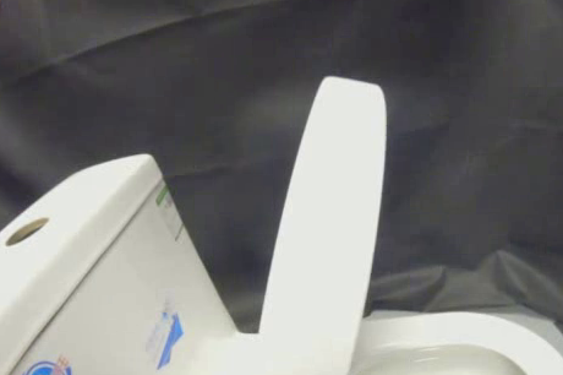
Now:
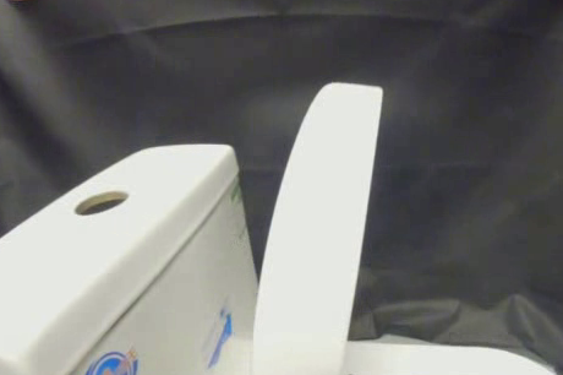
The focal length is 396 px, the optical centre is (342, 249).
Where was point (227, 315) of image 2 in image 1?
[172, 316]
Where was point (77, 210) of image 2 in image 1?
[10, 240]
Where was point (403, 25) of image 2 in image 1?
[318, 2]
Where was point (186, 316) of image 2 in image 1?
[122, 321]
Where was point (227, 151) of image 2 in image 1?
[145, 159]
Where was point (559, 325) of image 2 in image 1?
[550, 276]
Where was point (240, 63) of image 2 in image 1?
[168, 69]
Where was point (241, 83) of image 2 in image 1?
[174, 89]
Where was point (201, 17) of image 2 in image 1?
[122, 34]
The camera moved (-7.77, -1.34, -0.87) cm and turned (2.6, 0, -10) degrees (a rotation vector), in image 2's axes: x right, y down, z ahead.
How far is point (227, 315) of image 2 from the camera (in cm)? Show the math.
Match in image 1: (172, 316)
Lens distortion: too large to triangulate
Depth by eye ≈ 43.1 cm
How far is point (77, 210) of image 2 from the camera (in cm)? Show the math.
Match in image 1: (10, 240)
Lens distortion: too large to triangulate
Depth by eye ≈ 28.5 cm
